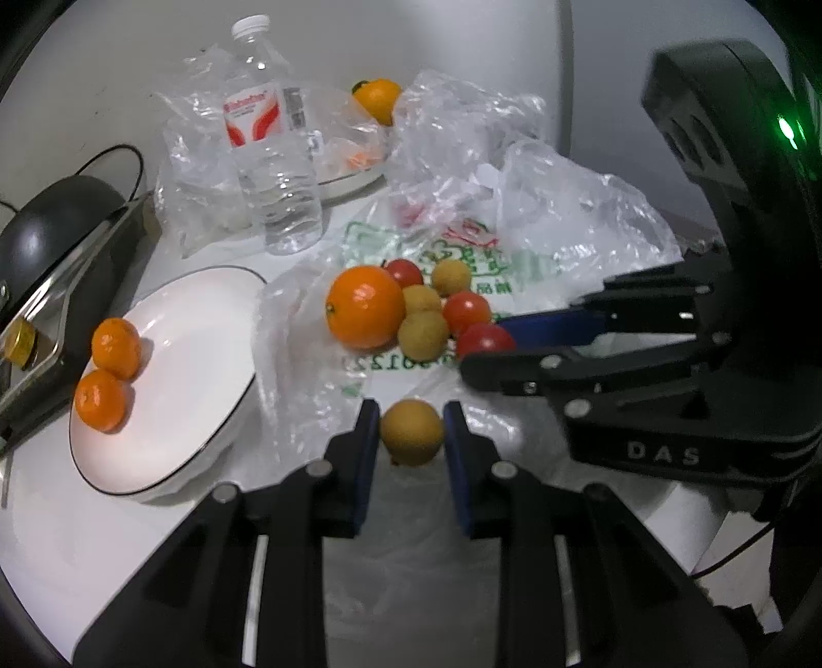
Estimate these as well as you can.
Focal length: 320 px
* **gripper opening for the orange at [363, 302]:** 0.04m
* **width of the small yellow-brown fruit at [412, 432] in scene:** 0.02m
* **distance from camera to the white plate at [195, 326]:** 0.19m
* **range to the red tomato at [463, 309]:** 0.16m
